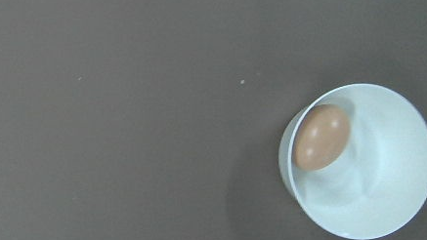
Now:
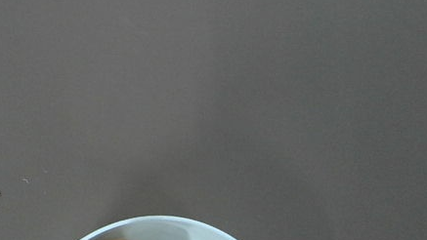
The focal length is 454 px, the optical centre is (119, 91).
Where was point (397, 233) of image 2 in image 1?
out of view
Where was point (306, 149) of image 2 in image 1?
out of view
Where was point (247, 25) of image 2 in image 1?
out of view
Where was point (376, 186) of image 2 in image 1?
out of view
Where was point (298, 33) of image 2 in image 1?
out of view
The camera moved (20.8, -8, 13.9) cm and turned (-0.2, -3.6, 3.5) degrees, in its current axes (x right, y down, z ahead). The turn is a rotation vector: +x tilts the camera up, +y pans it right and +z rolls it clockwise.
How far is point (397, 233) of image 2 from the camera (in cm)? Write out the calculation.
Same point in image 1: out of view, so can't triangulate
Estimated depth ≈ 24.4 cm
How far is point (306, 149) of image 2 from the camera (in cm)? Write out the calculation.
Same point in image 1: out of view, so can't triangulate
Estimated depth ≈ 24.7 cm
